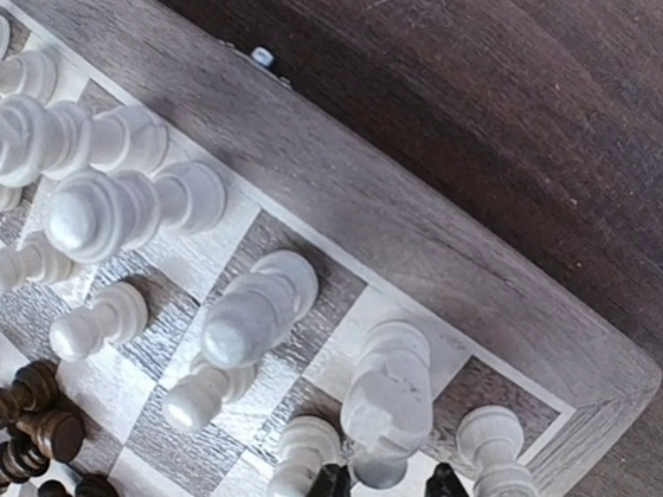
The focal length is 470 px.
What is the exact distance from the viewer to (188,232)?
0.104m

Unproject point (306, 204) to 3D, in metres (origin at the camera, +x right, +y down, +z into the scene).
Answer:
(-0.006, -0.010, 0.108)

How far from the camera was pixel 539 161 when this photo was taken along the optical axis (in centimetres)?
12.0

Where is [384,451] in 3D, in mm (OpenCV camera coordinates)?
(8, 34, 74)

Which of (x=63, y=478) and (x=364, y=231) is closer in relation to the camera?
(x=364, y=231)

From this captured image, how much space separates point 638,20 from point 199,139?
12.8cm

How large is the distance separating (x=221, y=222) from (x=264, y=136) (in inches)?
0.91

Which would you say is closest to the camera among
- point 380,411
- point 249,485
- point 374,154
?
point 380,411

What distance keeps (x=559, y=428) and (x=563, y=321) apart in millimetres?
31

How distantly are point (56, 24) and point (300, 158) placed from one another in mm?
86

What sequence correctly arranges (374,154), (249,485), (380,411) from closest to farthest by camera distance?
1. (380,411)
2. (374,154)
3. (249,485)

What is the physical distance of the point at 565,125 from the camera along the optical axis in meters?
0.117

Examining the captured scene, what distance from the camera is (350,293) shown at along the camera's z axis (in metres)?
0.110

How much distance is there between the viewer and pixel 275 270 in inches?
3.93

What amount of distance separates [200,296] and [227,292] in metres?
0.034

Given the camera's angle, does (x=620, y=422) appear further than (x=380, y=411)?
Yes

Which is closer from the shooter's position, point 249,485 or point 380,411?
point 380,411

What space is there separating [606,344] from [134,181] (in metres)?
0.112

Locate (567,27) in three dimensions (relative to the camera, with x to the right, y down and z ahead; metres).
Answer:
(0.066, -0.063, 0.111)

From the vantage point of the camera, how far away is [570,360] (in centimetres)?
10.5

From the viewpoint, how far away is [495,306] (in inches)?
4.14

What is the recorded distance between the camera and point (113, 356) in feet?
0.410

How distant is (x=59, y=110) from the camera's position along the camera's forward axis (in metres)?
0.076
